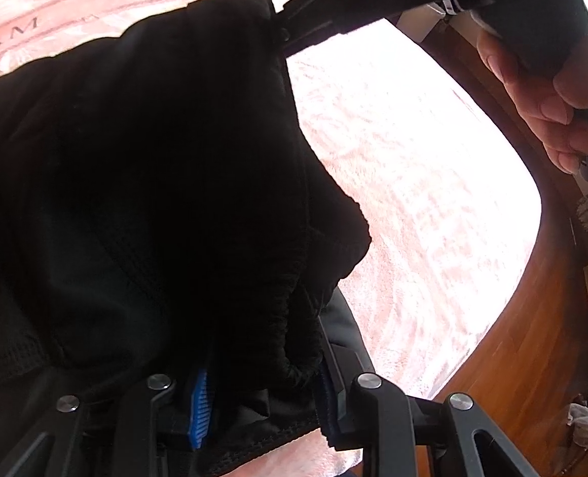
Q1. distance camera the spot at x=431, y=160
(a) 12.1 in (b) 2.8 in (c) 4.6 in (d) 7.5 in
A1. (a) 12.1 in

Q2. Which is nearer to the camera, would you say: the spot at x=463, y=151 or the spot at x=370, y=291?
(a) the spot at x=463, y=151 (b) the spot at x=370, y=291
A2. (b) the spot at x=370, y=291

Q3. Estimate how far the spot at x=169, y=53 lies from the spot at x=230, y=353 in the physical scene.
(a) 4.2 in (b) 2.0 in
A3. (a) 4.2 in

Q4. Please determine whether the spot at x=323, y=266 is closer to the camera than the spot at x=434, y=113.
(a) Yes (b) No
A4. (a) Yes

